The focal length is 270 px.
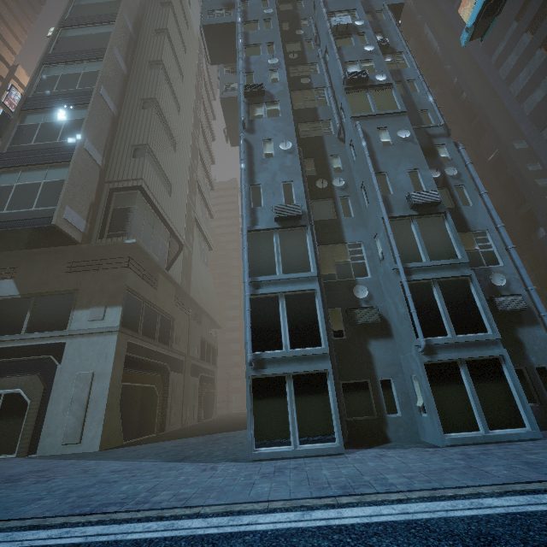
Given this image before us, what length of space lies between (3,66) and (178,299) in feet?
151

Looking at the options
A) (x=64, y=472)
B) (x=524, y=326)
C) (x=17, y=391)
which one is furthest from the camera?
(x=17, y=391)

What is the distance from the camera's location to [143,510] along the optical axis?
5223 mm

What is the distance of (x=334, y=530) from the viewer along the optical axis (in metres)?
3.95

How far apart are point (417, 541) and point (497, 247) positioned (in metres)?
13.4

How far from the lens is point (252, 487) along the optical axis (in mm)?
6012

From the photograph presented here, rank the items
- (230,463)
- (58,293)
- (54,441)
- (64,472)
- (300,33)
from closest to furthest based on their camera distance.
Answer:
(230,463) → (64,472) → (54,441) → (58,293) → (300,33)

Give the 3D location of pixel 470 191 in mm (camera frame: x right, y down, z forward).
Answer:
(10163, -4255, 14109)

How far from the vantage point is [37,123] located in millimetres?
20562

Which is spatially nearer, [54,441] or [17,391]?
[54,441]

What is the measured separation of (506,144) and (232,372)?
64.9 m

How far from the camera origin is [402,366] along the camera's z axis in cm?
1084

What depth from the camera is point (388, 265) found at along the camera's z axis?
1130 centimetres

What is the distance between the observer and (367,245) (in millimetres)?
13148

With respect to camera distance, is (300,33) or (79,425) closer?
(79,425)

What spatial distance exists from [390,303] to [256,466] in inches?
306

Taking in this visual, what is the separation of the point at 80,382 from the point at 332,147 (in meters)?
19.4

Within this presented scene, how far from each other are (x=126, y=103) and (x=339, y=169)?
72.2 feet

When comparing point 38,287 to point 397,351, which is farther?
point 38,287

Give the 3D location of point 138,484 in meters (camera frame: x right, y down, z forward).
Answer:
(-3.46, 5.41, 7.03)

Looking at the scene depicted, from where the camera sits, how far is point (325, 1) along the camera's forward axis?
65.3 feet

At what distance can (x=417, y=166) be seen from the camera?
514 inches

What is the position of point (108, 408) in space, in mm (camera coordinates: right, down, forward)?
(-8858, 7256, 14648)
